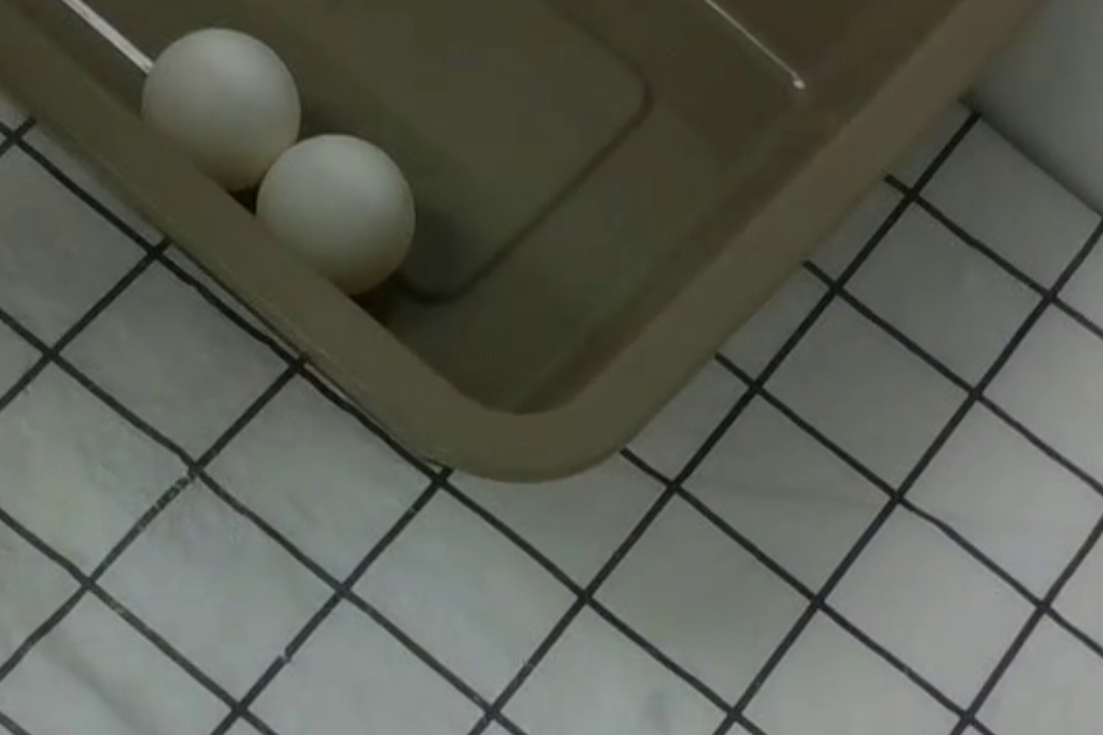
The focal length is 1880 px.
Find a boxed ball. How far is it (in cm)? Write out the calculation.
Pixel: (221, 106)
Edges: (165, 48), (283, 150)
Apparent span = sqrt((283 - 165)^2 + (150 - 48)^2) = 156 px
Physical span: about 3.8 cm
Distance from the camera = focal length * physical span / apparent span = 1880 * 3.8 / 156 = 45.8 cm
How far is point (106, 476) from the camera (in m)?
0.47
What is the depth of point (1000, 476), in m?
0.51
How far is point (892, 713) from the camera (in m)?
0.48
